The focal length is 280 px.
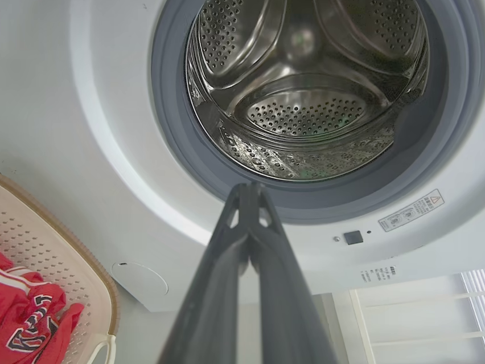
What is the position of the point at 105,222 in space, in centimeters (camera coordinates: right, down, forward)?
(-21.8, 6.5, 46.1)

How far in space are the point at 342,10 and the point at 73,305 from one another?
0.709m

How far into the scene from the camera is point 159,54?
0.305 m

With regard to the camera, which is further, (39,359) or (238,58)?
(238,58)

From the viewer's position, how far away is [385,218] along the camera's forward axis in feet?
1.233

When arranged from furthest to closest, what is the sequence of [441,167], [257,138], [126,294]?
[257,138]
[126,294]
[441,167]

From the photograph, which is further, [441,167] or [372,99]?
[372,99]

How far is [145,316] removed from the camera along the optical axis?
0.638 meters

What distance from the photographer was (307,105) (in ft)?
2.303

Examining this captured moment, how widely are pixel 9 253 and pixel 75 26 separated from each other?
0.333m

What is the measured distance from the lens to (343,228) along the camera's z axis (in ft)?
1.317

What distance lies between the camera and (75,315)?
42.3cm

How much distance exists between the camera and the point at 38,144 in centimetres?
39.1

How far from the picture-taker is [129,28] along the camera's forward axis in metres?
0.295

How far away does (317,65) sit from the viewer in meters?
0.635

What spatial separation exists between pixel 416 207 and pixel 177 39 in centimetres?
35.1

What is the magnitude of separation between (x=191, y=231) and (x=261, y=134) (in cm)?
40.6

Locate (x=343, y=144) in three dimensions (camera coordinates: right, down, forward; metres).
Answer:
(0.259, -0.096, 0.713)

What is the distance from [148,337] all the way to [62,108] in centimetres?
51.4

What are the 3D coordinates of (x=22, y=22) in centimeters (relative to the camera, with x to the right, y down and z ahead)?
(-23.1, -16.7, 29.1)

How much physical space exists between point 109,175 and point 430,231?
440 millimetres

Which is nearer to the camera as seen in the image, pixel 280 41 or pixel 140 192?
pixel 140 192

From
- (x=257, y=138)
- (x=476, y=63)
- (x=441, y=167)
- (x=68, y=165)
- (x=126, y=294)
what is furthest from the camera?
(x=257, y=138)
